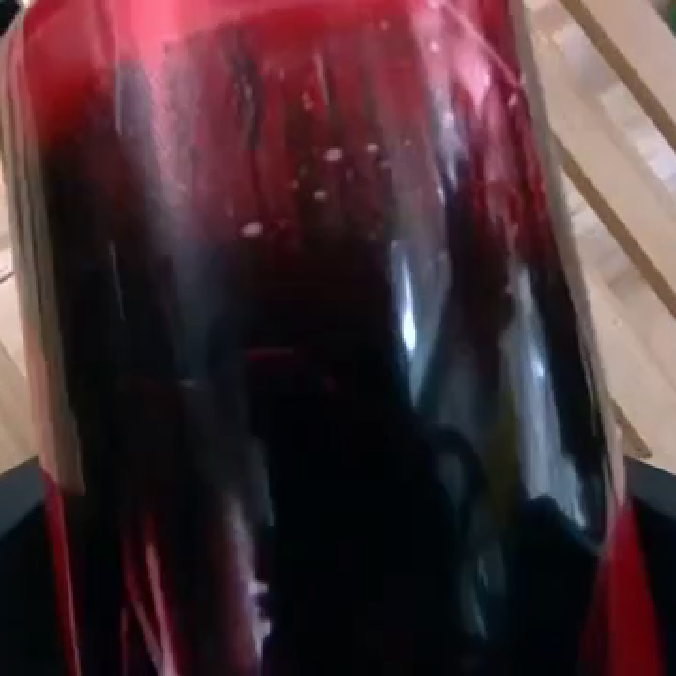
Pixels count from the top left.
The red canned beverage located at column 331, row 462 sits 0.047 meters from the gripper's fingertips.
